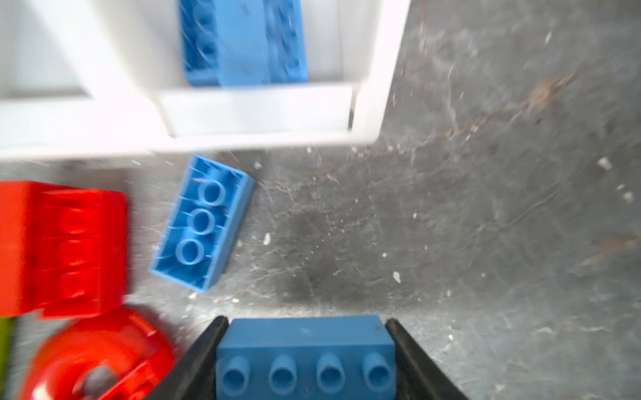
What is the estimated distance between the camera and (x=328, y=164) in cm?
14.6

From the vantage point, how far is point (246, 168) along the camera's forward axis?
0.146 meters

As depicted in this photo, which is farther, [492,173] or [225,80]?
[492,173]

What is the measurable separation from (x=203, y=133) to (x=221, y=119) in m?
0.013

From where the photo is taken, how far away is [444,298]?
14.0 cm

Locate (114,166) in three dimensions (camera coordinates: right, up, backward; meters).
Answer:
(-0.126, 0.020, -0.147)

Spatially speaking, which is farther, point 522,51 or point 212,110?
point 522,51

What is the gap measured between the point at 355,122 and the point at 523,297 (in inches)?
5.84

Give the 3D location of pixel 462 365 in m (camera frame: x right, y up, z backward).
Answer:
(0.095, -0.095, -0.137)

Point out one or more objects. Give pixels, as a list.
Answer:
- blue brick [304,353]

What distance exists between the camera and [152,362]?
0.119m

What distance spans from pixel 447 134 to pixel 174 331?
0.691 feet

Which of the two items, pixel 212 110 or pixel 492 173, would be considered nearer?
pixel 212 110

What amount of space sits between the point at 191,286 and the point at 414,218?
0.445 feet

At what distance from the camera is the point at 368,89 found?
10.0 centimetres

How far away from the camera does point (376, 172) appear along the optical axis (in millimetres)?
146

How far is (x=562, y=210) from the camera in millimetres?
143

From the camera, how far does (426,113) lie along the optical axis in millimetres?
148
